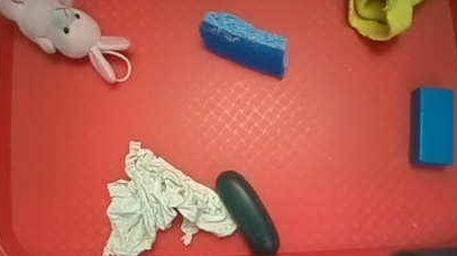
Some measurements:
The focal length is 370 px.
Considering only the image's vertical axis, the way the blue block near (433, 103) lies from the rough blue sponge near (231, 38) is down.
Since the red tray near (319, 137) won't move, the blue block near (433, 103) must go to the left in the image to meet it.
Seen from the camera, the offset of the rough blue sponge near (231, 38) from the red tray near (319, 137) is 0.074 m to the left, 0.080 m up and 0.013 m back.
